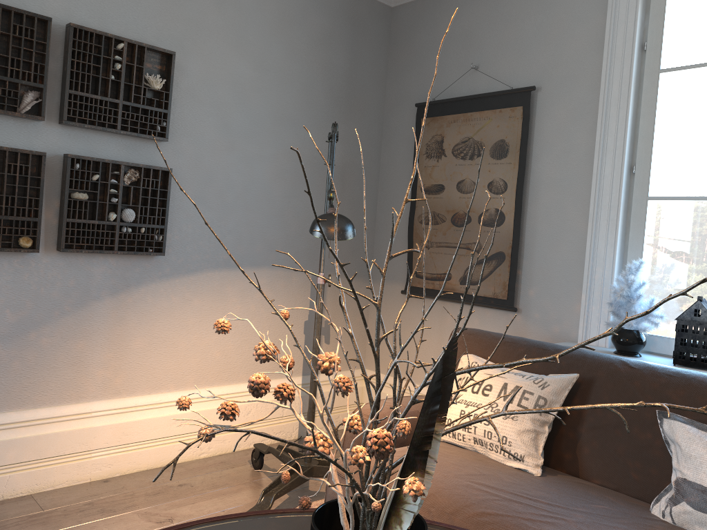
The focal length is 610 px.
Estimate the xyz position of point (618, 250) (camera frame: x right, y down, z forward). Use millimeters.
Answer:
(1192, -49, 2757)

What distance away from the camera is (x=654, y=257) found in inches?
106

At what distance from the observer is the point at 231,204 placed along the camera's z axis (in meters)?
3.19

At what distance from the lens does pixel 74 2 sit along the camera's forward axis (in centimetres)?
260

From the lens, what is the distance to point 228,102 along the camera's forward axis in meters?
3.13

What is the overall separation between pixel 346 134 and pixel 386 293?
100cm

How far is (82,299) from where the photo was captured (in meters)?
2.72

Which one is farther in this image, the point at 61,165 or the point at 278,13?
the point at 278,13

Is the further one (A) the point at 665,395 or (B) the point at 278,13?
(B) the point at 278,13

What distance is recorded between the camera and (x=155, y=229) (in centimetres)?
286

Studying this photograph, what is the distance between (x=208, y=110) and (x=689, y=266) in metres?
2.33

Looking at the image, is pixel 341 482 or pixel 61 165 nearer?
pixel 341 482

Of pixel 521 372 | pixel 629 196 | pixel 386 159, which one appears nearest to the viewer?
pixel 521 372

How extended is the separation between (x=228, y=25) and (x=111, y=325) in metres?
1.59

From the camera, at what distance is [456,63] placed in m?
3.47

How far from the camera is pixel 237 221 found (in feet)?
10.6

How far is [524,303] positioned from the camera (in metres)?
3.10

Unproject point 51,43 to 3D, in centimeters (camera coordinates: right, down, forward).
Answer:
(-126, -91, 255)

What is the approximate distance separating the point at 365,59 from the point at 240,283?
5.20 feet

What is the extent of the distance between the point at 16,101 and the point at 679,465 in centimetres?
268

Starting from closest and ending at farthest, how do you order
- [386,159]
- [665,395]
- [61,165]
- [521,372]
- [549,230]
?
[665,395]
[521,372]
[61,165]
[549,230]
[386,159]

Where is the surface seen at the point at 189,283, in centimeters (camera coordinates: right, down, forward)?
(-82, 11, 306)

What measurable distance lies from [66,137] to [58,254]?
0.50 metres
